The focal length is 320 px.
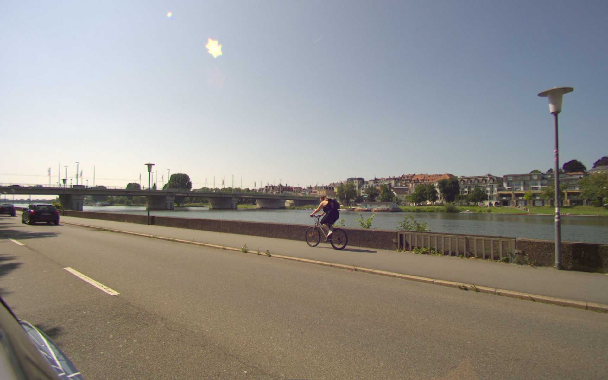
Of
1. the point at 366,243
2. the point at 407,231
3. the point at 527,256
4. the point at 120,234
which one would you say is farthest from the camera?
the point at 120,234

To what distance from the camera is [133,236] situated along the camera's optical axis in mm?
15768

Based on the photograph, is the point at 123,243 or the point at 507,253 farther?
the point at 123,243

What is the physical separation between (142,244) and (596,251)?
542 inches

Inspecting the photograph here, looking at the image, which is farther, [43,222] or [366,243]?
[43,222]

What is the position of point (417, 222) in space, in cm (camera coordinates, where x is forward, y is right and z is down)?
(1082, 404, 111)

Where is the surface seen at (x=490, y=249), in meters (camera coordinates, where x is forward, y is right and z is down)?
(8.09, 4.91, 1.50)

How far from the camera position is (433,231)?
911 centimetres

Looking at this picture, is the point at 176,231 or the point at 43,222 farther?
the point at 43,222

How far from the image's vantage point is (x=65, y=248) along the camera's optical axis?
10.7m

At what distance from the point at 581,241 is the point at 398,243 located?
414cm

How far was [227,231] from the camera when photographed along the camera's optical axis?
15.1m

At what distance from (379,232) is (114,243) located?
10.3m

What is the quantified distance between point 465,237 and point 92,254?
1074 centimetres

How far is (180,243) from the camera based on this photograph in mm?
12507

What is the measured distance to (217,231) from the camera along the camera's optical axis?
51.3ft

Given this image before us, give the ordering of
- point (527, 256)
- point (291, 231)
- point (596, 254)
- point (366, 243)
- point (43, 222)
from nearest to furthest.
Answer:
point (596, 254) < point (527, 256) < point (366, 243) < point (291, 231) < point (43, 222)

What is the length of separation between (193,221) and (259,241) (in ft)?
20.9

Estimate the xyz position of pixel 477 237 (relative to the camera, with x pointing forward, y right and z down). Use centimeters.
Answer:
(814, 458, 122)

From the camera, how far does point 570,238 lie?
22.9 ft

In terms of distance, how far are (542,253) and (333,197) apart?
211 inches

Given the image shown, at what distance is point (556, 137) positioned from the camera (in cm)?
704

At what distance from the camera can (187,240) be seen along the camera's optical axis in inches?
509
